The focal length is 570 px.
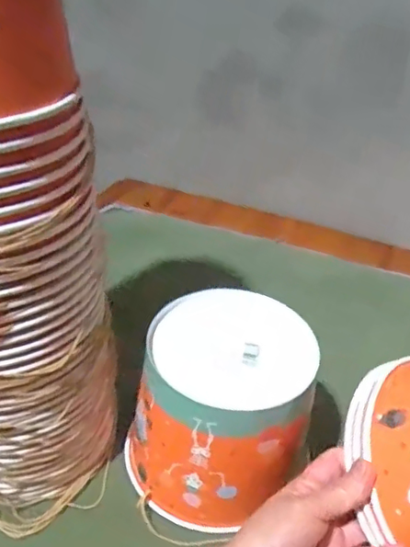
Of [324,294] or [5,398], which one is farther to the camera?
[324,294]

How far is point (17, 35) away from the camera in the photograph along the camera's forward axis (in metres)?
0.303

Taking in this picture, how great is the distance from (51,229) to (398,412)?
0.856ft

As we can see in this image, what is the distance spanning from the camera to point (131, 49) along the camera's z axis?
2.682 ft

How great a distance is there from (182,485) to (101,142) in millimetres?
549

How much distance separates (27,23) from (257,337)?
270 mm

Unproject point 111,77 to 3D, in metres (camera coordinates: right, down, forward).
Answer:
(-0.133, -0.276, 0.825)

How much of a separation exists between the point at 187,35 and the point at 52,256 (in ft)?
1.880

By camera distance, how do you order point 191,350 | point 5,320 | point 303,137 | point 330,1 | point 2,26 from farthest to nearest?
point 303,137 > point 330,1 > point 191,350 > point 5,320 > point 2,26

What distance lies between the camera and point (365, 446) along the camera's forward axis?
38.9 centimetres

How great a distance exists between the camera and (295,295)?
2.755 ft

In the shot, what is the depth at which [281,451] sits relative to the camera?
42.5cm

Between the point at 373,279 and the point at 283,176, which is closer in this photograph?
the point at 373,279

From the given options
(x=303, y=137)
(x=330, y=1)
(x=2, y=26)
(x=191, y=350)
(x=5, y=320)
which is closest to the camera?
(x=2, y=26)

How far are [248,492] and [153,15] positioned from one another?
2.142 ft

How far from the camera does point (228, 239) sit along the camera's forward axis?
0.845 m

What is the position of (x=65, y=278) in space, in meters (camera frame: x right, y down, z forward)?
(-0.092, 0.003, 0.373)

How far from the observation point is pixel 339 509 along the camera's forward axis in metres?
0.356

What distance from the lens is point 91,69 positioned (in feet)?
2.682

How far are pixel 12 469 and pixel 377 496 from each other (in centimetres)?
27.2

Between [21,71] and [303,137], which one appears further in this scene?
[303,137]

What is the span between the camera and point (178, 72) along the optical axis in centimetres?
84.5

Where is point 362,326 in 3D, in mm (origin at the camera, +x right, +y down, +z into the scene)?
(221, 75, 796)
